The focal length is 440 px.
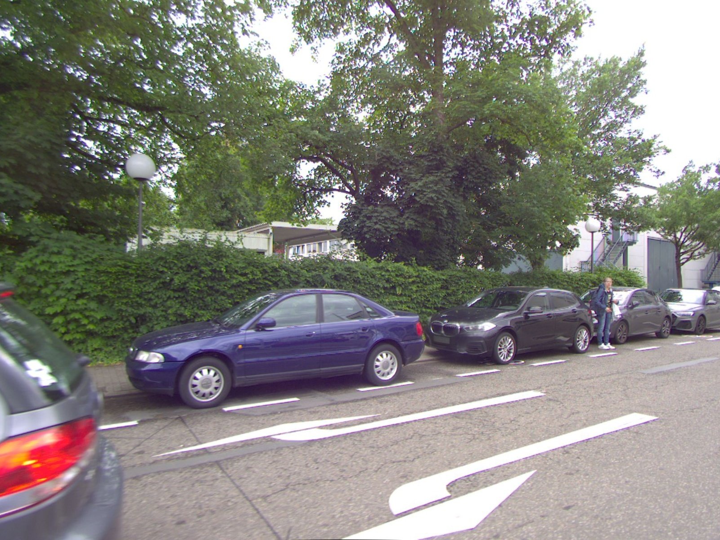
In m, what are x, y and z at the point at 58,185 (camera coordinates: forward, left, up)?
(8.91, 6.16, 1.67)

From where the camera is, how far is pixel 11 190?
734cm

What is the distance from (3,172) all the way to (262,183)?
387 inches

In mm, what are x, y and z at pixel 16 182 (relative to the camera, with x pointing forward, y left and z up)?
(7621, 6017, 1482)

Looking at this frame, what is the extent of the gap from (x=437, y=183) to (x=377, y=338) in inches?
246

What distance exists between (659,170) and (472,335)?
18.4m

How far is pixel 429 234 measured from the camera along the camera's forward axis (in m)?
14.0

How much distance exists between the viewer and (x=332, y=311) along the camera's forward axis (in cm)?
760

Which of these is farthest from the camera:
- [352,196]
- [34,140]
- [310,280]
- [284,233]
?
[284,233]

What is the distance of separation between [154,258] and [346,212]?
20.0 feet

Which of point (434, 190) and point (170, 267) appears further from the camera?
point (434, 190)

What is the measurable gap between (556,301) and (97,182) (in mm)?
11240

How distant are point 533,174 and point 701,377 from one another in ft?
25.6

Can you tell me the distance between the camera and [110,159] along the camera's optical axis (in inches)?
471

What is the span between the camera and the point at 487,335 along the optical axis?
861cm

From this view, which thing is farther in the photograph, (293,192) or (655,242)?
(655,242)

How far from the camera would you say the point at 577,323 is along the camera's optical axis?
10242mm

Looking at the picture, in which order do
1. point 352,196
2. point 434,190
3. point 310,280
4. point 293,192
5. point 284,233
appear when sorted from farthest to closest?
point 284,233 → point 293,192 → point 352,196 → point 434,190 → point 310,280

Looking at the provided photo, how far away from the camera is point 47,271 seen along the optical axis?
24.2 ft

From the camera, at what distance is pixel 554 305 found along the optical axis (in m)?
9.73

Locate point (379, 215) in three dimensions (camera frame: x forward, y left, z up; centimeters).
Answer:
(1222, -53, 143)

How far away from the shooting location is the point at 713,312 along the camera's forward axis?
15.1 m

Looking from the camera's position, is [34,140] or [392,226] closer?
[34,140]
